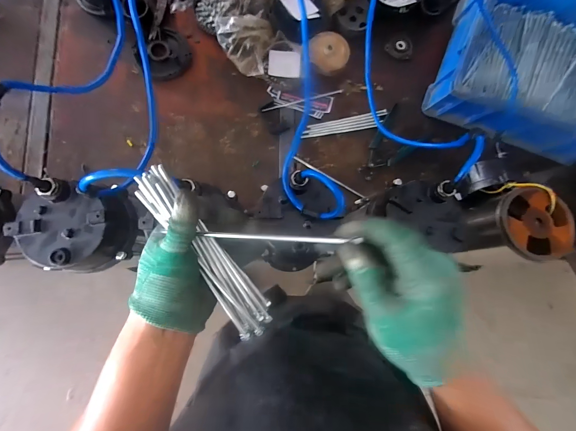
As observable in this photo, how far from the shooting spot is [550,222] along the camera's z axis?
45.3 centimetres

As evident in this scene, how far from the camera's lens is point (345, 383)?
0.28 m

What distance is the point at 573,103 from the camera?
0.65 m

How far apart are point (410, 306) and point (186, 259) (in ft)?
0.63

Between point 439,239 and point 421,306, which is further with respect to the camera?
point 439,239

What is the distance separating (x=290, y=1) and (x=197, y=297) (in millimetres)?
624

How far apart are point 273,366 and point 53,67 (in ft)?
2.42

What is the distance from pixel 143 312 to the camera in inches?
9.92

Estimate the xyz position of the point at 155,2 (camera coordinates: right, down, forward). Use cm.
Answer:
(-29.3, -47.0, 62.9)

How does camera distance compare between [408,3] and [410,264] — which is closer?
[410,264]

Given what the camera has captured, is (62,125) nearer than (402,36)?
Yes

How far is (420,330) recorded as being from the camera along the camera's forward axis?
209 mm

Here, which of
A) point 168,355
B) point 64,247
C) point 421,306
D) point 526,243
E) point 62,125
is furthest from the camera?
point 62,125

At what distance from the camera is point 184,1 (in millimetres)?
635

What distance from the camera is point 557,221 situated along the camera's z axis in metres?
0.46

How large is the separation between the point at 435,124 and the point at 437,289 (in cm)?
61.1

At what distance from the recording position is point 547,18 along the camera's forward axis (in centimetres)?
60.5

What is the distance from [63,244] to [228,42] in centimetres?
51.0

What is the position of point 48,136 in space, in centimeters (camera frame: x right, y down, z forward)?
(-50.0, -16.4, 59.6)

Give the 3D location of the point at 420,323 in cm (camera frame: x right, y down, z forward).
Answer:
(9.7, 7.9, 20.8)

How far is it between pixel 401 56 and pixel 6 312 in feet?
6.12

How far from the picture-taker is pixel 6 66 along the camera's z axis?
0.62 m

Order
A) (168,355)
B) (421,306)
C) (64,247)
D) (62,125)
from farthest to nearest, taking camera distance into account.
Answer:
(62,125)
(64,247)
(168,355)
(421,306)
